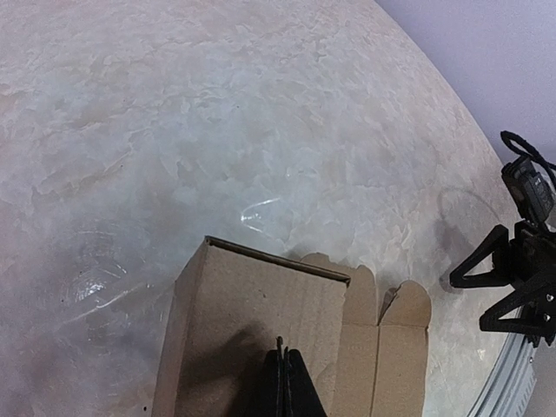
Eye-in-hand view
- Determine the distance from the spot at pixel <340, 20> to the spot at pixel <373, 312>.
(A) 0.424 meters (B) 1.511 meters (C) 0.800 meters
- A
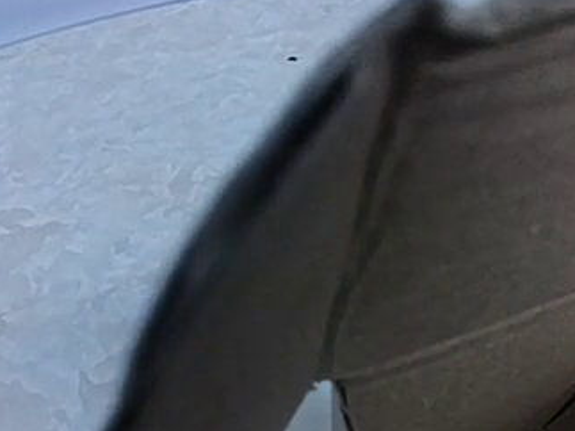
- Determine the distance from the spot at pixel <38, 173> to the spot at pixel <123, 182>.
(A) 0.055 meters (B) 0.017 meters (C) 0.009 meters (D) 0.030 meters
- A
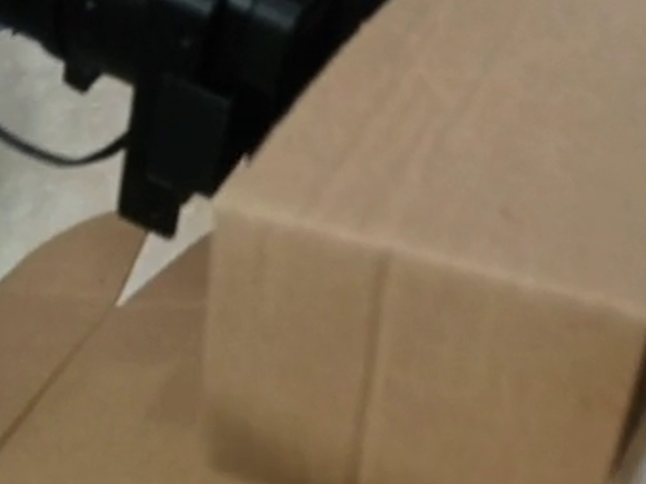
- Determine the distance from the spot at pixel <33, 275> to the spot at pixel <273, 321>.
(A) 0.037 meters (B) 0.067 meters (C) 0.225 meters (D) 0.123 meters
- C
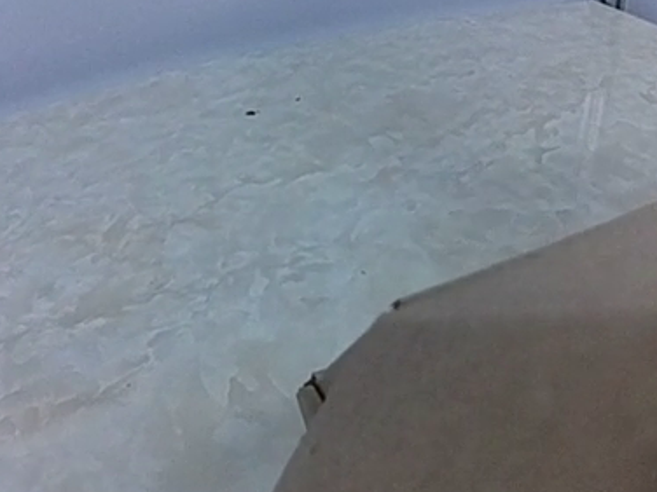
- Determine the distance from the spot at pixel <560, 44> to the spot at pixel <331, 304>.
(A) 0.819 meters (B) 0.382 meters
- B
